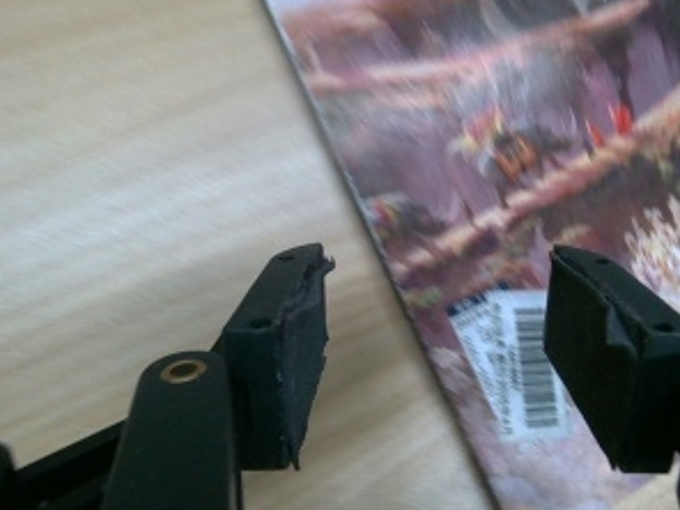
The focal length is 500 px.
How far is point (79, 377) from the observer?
4.95 inches

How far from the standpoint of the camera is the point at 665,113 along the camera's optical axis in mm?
162

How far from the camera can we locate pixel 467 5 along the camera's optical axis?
16.3cm

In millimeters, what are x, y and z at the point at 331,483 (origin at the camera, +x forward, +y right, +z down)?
(126, -2, 58)

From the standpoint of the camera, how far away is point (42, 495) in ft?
0.213

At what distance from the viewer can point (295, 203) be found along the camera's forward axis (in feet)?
0.463

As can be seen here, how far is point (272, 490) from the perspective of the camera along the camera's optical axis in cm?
12.4

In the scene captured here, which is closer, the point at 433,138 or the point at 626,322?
the point at 626,322

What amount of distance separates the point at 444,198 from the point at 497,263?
2.5 centimetres

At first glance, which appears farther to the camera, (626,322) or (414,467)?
(414,467)

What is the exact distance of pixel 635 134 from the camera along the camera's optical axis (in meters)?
0.159

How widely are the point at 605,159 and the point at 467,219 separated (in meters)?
0.054

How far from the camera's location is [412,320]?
137mm

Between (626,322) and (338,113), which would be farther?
(338,113)

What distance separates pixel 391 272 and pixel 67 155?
92 millimetres

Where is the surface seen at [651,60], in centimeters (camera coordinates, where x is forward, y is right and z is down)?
(16.7, 11.1, -6.9)

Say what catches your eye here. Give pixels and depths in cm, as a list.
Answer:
- white barcode label (522, 352): 13.8 cm

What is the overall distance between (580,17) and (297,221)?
0.125 meters
